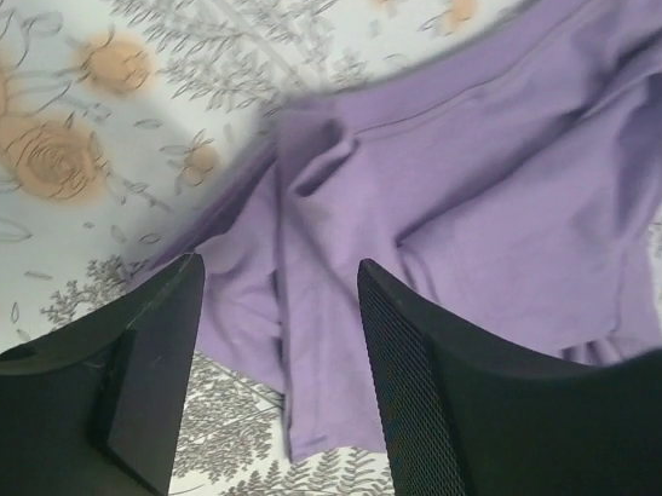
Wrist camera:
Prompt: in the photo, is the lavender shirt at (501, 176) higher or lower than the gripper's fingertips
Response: higher

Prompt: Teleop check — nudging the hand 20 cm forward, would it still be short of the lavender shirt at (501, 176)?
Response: no

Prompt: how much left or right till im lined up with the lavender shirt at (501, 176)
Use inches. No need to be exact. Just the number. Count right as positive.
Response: 5

